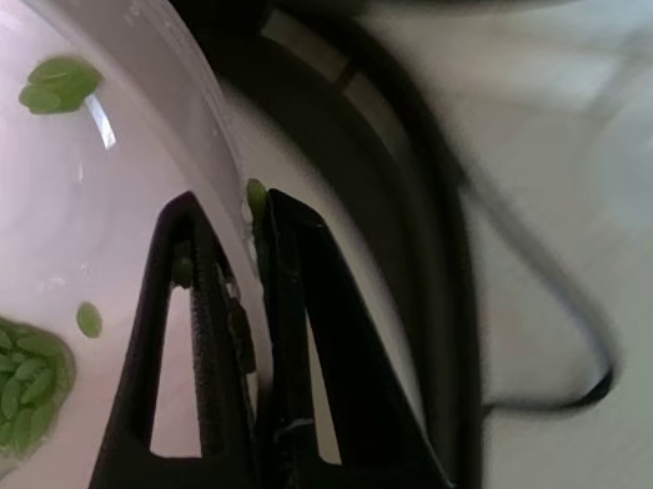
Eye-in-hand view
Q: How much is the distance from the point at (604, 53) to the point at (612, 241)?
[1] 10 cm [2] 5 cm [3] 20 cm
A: [1]
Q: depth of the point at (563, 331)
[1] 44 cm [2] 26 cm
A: [1]
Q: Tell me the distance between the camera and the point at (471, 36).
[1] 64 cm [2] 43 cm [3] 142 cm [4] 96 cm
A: [2]
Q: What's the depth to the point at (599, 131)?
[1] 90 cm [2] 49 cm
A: [2]
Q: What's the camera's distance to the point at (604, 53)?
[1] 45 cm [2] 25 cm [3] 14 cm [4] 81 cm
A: [1]
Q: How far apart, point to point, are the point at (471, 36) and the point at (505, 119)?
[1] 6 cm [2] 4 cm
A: [1]
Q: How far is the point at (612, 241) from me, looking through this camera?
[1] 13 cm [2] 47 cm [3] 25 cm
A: [2]
